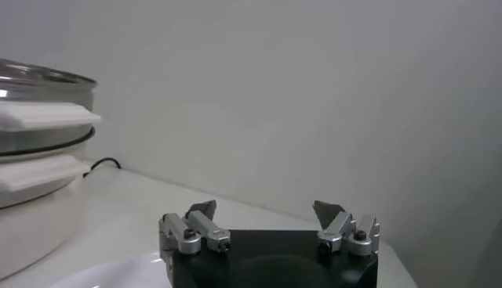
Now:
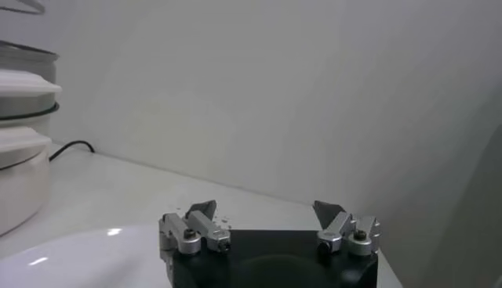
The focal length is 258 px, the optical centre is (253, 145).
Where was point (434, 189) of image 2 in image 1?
[469, 213]
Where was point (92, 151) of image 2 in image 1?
[119, 167]
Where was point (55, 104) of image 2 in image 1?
[91, 128]
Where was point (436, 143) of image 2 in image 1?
[471, 166]
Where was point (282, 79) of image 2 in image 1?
[308, 99]
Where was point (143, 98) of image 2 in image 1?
[169, 117]
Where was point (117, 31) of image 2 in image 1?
[146, 53]
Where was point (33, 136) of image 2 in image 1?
[74, 164]
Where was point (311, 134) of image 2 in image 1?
[337, 154]
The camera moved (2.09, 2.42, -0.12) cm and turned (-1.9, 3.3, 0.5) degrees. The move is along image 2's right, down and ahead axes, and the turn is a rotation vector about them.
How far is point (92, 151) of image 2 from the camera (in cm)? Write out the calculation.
In image 1: (119, 167)
Lens distortion: small
Without the rotation = (119, 167) rotated by (1.9, -3.3, -0.5) degrees = (100, 160)
Shift in y = 160 - 151 = 9 px, too small to triangulate
Depth by eye ≈ 61.0 cm
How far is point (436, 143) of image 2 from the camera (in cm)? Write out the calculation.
In image 1: (471, 166)
Lens distortion: small
Without the rotation = (471, 166) rotated by (1.9, -3.3, -0.5) degrees = (446, 155)
Shift in y = 155 - 143 = 12 px
Pixels from centre = 155 - 145 = 10 px
Depth = (focal length · move down - pixels from centre · move ahead) / shift = (258 · 2.42 - 10 · (-0.12)) / 12 = (624.36 - (-1.2)) / 12 = 625.56 / 12 = 52.1 cm
